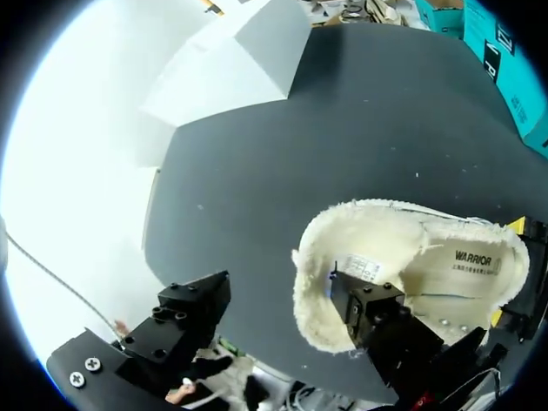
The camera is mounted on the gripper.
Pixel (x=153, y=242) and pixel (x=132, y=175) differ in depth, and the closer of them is pixel (x=153, y=242).
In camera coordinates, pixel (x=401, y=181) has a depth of 6 inches.
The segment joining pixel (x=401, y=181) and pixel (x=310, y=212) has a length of 4 inches.
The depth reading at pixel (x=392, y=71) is 7 inches.
